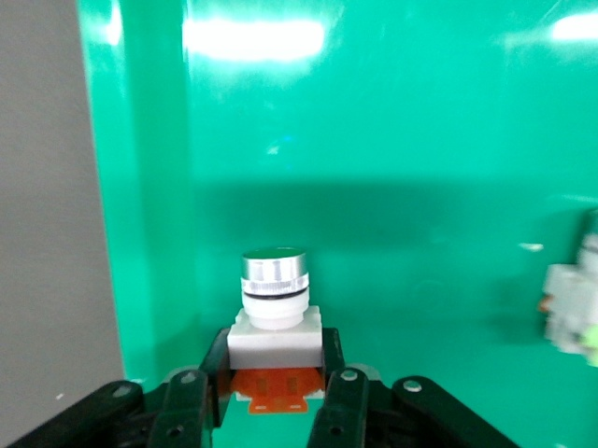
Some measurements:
Input: Find the depth of the white-bodied button at (276, 313). Report lengths in cm. Just the number.
Output: 13.9
Input: Tell me the distance between point (48, 162) and point (203, 206). Report lengths in cm. Just the number.
Output: 6.8
Input: what depth is point (430, 203) at
Report lengths in cm. Just the number.
Output: 15.7
Input: Guess how far point (203, 206) is from the lens. Report lengths in cm. Just the number.
Output: 15.7
Input: Next, the distance between point (248, 279) and the white-bodied button at (276, 313). Report lengths in cm. Just the number.
Output: 1.7
Input: From this vantage point, how far off is point (560, 252) (cm)? Just the number.
Output: 16.4
